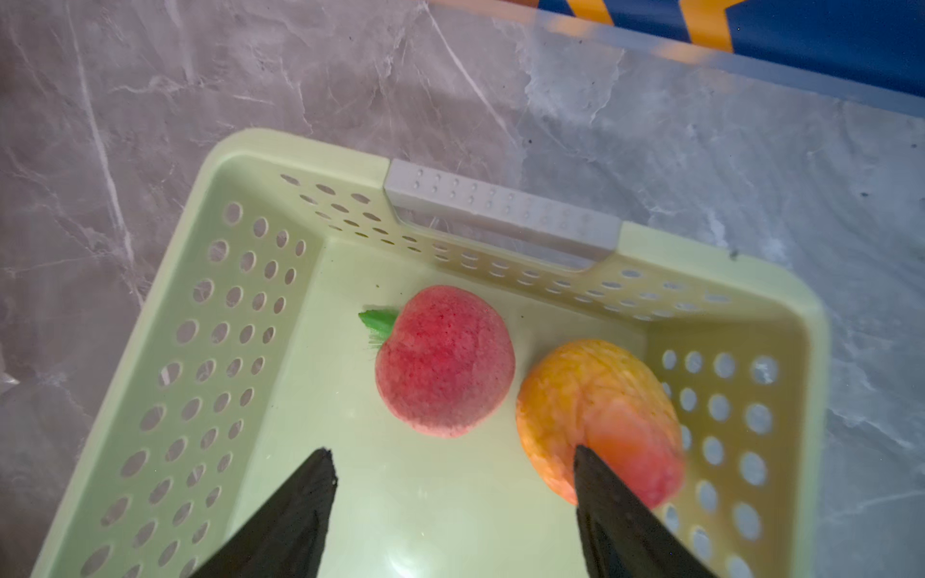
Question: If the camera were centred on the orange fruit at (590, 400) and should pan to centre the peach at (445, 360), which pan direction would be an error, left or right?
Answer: right

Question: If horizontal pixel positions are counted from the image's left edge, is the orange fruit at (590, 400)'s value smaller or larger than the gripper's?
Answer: larger

